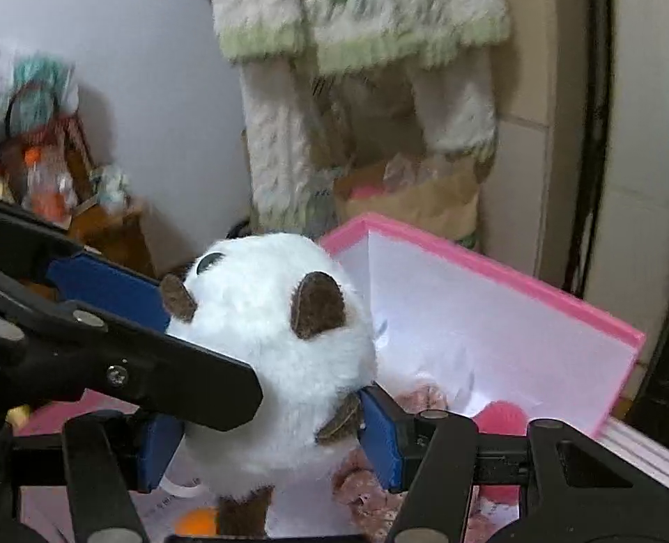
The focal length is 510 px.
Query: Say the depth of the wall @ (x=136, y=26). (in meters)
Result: 1.157 meters
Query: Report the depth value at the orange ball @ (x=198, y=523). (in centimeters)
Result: 25.3 centimeters
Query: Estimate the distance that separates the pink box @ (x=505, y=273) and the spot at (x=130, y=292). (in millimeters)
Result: 210 millimeters
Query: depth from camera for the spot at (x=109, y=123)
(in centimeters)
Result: 121.7 centimeters
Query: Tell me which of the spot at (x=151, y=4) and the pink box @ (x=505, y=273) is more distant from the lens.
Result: the spot at (x=151, y=4)
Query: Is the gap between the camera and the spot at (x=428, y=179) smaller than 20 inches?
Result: no
